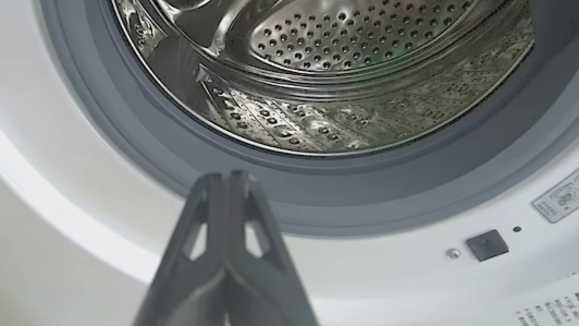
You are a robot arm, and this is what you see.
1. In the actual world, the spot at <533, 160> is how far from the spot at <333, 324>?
0.188 m.
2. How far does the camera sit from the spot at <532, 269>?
0.387 m.
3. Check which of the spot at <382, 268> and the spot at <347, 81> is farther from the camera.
The spot at <347, 81>.
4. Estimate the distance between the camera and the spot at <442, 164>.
0.376 m.
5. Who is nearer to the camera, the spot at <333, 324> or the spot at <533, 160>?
The spot at <533, 160>.
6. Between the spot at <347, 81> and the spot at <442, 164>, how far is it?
0.394 m.
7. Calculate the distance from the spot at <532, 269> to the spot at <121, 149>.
0.296 m.
